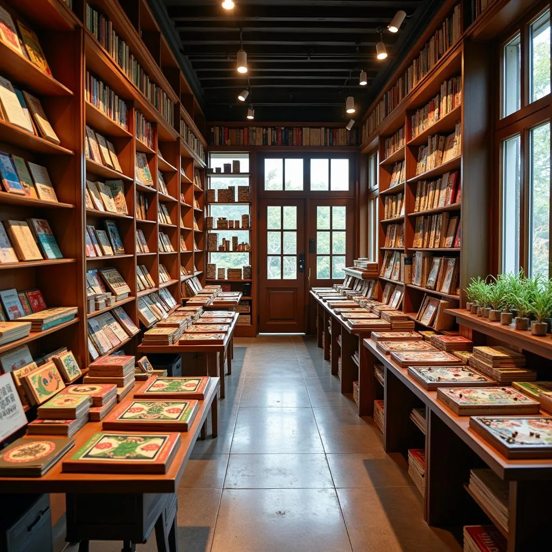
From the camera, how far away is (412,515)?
2562mm

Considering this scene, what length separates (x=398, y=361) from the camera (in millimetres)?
2869

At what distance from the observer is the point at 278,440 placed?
11.7 feet

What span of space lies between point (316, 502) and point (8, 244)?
7.38 feet

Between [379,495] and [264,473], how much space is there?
771 millimetres

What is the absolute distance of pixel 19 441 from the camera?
1.78m

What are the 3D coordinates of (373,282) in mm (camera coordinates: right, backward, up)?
(1322, -6023, -84)

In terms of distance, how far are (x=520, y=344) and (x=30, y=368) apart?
2.50 meters

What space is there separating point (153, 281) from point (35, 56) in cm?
240

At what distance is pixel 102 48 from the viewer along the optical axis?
2.93m

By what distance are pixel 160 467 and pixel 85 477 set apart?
0.25 meters

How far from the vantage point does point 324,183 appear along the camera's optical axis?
25.8 feet

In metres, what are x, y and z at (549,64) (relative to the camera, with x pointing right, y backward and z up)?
(1.65, -2.68, 1.28)

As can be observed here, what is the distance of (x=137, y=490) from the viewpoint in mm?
1487

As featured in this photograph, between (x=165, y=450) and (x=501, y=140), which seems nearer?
(x=165, y=450)

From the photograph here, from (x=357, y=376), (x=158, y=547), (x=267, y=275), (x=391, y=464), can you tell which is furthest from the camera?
(x=267, y=275)

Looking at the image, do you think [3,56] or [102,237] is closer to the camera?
[3,56]

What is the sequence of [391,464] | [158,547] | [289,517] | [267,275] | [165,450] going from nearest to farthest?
[165,450]
[158,547]
[289,517]
[391,464]
[267,275]

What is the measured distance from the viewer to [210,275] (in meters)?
7.61

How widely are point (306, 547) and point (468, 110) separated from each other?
3102 millimetres

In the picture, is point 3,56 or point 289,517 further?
point 289,517

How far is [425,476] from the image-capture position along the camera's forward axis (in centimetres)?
254

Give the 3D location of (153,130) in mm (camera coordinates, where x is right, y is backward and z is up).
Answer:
(-1230, -4465, 1469)
